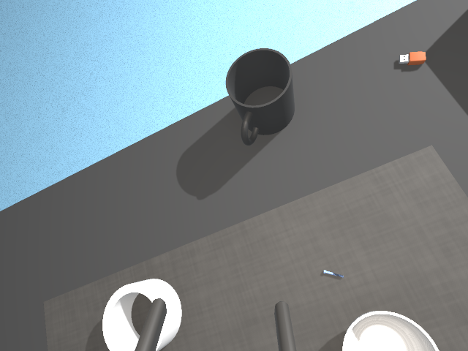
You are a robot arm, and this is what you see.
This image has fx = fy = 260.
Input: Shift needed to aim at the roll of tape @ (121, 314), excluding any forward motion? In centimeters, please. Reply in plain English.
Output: The end effector points straight at the roll of tape @ (121, 314) after shifting 16.9 centimeters to the left and 24.7 centimeters down.
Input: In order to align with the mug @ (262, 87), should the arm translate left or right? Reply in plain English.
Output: To reach the mug @ (262, 87), the hand has to go right.
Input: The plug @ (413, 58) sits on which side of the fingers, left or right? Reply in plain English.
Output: From the hand's current position, the plug @ (413, 58) is to the right.
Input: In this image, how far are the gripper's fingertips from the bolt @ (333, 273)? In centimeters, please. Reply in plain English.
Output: The distance separating the bolt @ (333, 273) from the fingertips is 27.0 centimeters.
